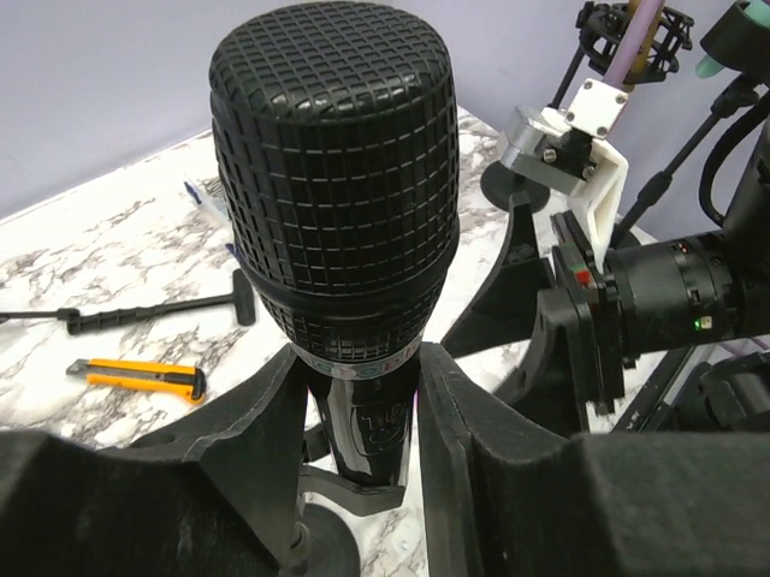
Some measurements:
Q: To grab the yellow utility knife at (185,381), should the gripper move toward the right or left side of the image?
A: left
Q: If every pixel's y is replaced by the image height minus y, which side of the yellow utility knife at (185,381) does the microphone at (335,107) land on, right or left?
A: right
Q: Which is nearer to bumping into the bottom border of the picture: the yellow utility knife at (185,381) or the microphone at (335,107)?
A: the yellow utility knife
